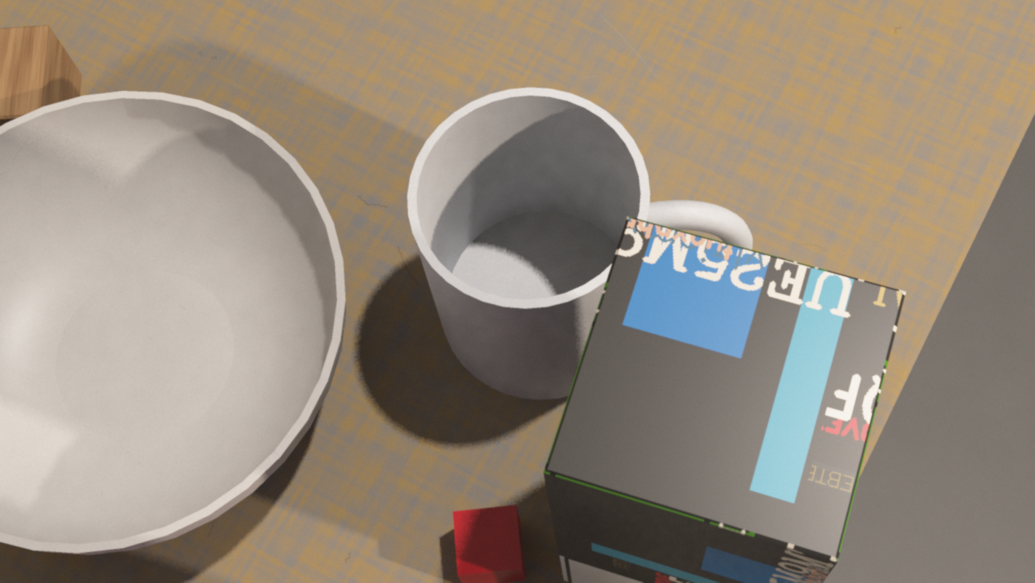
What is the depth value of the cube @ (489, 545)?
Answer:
0.516 m
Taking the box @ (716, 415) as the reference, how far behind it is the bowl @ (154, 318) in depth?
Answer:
0.226 m
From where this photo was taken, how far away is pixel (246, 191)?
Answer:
0.571 m
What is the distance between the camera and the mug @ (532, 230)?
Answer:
0.580 m
